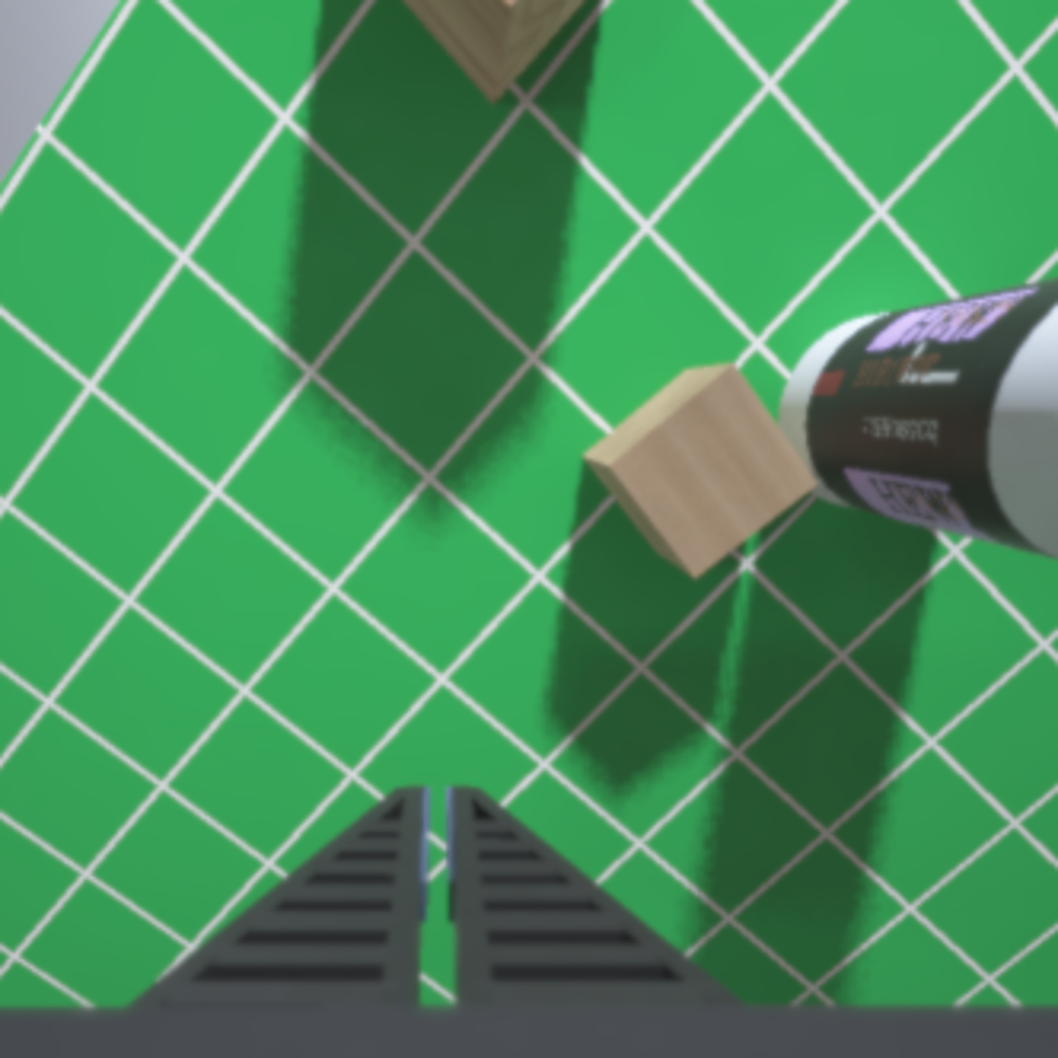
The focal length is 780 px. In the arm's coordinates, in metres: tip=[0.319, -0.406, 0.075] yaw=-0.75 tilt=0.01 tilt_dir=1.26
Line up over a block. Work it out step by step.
Block: at (699, 466)
Spot straight below the gripper: (439, 661)
Gap right in the picture ≈ 0.054 m
Gap up in the picture ≈ 0.053 m
Picture right, in the arm's axes = (cos(yaw), sin(yaw)) = (cos(-0.75), sin(-0.75)) = (0.732, -0.682)
Picture up, in the arm's axes = (-sin(yaw), cos(yaw)) = (0.682, 0.732)
Move = gap right × picture right + gap up × picture up = 0.054 × (0.732, -0.682) + 0.053 × (0.682, 0.732) = (0.076, 0.002) m
Target = tip + move = (0.319, -0.406) + (0.076, 0.002) = (0.395, -0.404) m
Length of the move = √(0.076² + 0.002²) = 0.076 m
Lined up to begin with (within 0.02 m)? 0.076 ≥ 0.02, so no
